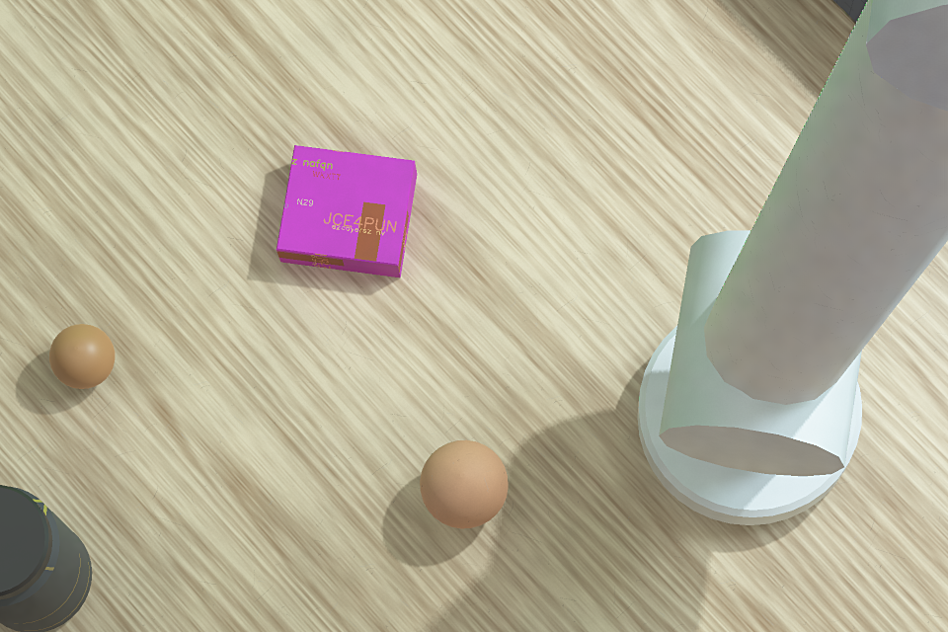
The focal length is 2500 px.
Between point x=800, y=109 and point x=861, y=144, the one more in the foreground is point x=861, y=144.
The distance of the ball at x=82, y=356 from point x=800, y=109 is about fifty-one centimetres.
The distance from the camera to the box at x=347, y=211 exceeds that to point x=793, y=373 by thirty centimetres.
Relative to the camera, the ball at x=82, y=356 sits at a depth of one hundred sixty-two centimetres.
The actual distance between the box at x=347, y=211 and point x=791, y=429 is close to thirty-eight centimetres.
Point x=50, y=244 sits one hundred sixty-nine centimetres from the camera.
